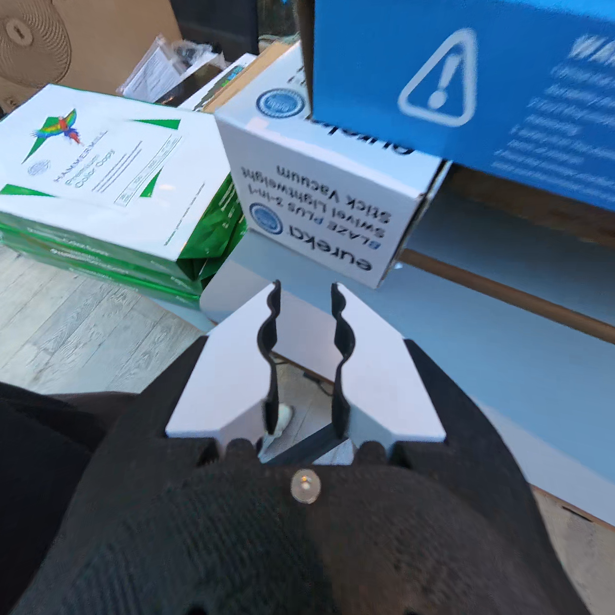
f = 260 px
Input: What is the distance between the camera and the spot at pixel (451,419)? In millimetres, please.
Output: around 66 millimetres
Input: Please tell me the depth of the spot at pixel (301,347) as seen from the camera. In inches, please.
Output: around 10.2 inches
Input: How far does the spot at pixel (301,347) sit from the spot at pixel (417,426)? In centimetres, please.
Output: around 19.8 centimetres
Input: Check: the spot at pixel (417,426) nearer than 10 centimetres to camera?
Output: yes
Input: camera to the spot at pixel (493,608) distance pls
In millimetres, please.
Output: around 37 millimetres
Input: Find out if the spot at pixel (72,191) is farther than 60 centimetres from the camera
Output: no
